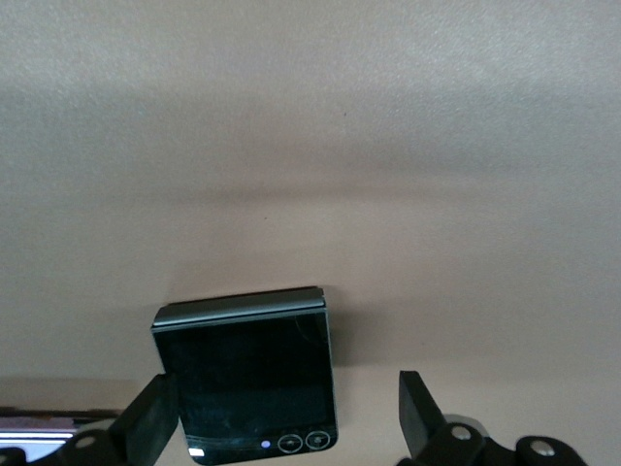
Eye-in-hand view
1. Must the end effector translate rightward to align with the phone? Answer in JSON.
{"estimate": false}
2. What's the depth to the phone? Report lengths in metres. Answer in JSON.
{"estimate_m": 0.161}
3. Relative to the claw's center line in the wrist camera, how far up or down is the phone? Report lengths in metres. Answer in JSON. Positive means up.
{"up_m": 0.010}
